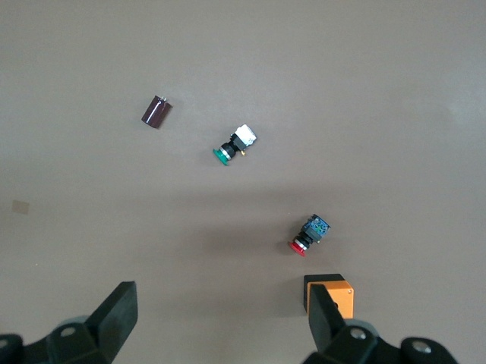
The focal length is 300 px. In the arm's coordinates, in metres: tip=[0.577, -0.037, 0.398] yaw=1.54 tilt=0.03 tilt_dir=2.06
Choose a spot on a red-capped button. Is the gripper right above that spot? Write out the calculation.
Red-capped button: at (308, 234)
Going straight down, the gripper lands at: (232, 193)
Error right in the image ~ 0.142 m
Error up in the image ~ -0.078 m
Image right, in the arm's axes = (cos(yaw), sin(yaw)) = (cos(1.54), sin(1.54)) = (0.031, 1.000)
Image up, in the arm's axes = (-sin(yaw), cos(yaw)) = (-1.000, 0.031)
Move = error right * image right + error up * image up = 0.142 * (0.031, 1.000) + (-0.078) * (-1.000, 0.031) = (0.082, 0.140) m
New position = tip + move = (0.577, -0.037) + (0.082, 0.140) = (0.659, 0.103) m
Length of the move = sqrt(0.082**2 + 0.140**2) = 0.162 m
Lined up (within 0.02 m)? 0.162 >= 0.02, so no
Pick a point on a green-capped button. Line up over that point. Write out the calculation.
Green-capped button: at (233, 146)
Going straight down, the gripper lands at: (232, 193)
Error right in the image ~ 0.004 m
Error up in the image ~ 0.088 m
Image right, in the arm's axes = (cos(yaw), sin(yaw)) = (cos(1.54), sin(1.54)) = (0.031, 1.000)
Image up, in the arm's axes = (-sin(yaw), cos(yaw)) = (-1.000, 0.031)
Move = error right * image right + error up * image up = 0.004 * (0.031, 1.000) + 0.088 * (-1.000, 0.031) = (-0.088, 0.007) m
New position = tip + move = (0.577, -0.037) + (-0.088, 0.007) = (0.489, -0.030) m
Length of the move = sqrt((-0.088)**2 + 0.007**2) = 0.088 m
Lined up already (within 0.02 m)? 0.088 >= 0.02, so no
